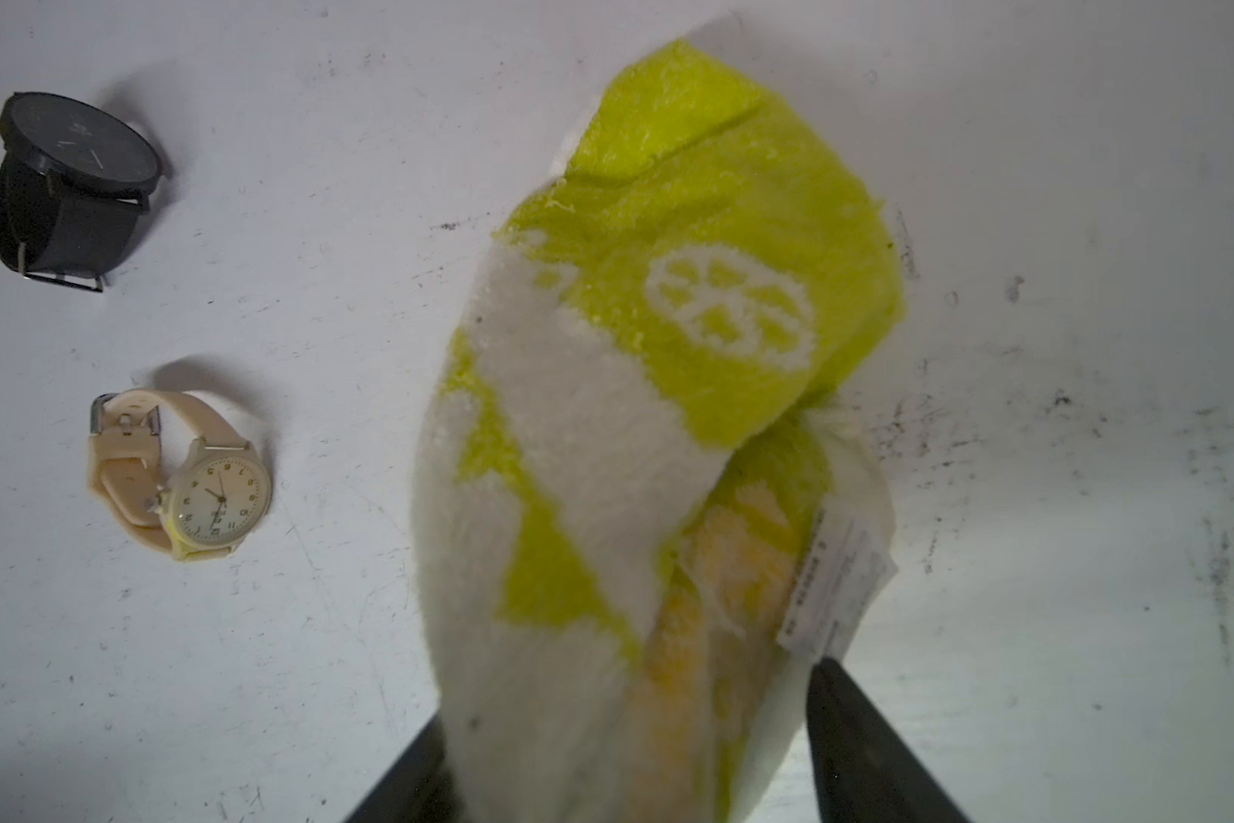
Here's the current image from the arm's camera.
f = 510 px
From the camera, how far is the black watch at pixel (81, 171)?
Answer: 17.9cm
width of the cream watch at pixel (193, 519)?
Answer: 5.1cm
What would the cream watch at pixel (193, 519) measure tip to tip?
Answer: 7.4cm
